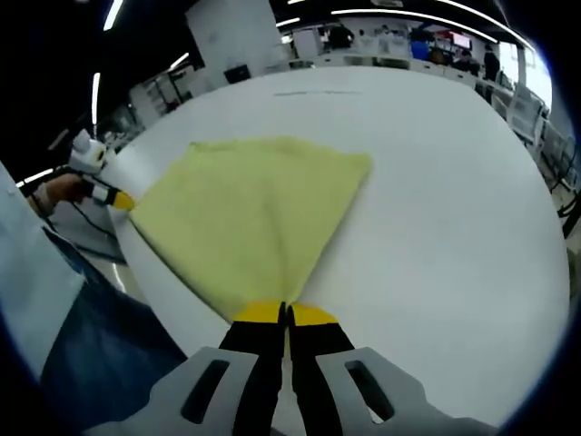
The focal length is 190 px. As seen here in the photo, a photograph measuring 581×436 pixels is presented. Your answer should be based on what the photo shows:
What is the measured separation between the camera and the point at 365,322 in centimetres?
10.3

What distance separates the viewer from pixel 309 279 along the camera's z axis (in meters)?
0.13

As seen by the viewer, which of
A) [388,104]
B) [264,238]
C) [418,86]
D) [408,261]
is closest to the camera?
[408,261]

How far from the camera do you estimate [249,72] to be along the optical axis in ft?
7.29

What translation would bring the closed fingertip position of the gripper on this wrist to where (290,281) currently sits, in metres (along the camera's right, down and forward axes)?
(-0.008, -0.011, 0.004)

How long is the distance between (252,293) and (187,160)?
12.26 inches

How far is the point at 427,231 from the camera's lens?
0.13 m

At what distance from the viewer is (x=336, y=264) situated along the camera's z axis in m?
0.14

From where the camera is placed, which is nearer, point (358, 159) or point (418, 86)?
point (358, 159)

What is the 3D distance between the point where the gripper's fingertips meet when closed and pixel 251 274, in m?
0.04

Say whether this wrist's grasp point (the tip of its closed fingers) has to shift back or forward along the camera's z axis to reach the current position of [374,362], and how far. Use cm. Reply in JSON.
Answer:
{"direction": "back", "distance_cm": 7.9}

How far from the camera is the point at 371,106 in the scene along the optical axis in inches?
12.19

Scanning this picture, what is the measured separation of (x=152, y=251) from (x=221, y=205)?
0.11 meters

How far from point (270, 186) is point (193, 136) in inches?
15.84

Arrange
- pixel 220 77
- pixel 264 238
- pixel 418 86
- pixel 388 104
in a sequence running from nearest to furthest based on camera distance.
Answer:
1. pixel 264 238
2. pixel 388 104
3. pixel 418 86
4. pixel 220 77

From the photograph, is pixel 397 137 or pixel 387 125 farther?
pixel 387 125

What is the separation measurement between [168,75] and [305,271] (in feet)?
22.92

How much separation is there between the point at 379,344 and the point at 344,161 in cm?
18.5

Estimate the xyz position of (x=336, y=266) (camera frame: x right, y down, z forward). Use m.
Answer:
(0.036, 0.035, 0.135)

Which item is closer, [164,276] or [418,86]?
[164,276]

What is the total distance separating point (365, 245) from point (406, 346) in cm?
8.3

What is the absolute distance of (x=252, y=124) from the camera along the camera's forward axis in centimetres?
37.0

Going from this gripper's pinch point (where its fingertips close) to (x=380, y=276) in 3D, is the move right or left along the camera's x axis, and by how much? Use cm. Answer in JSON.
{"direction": "right", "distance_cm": 5.5}

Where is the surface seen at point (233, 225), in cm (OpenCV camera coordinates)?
(-5.1, 0.7, 18.1)

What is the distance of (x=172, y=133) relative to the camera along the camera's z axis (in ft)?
2.05

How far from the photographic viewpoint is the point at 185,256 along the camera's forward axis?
0.17 m

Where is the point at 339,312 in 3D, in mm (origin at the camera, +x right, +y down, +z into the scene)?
(35, 62, 113)
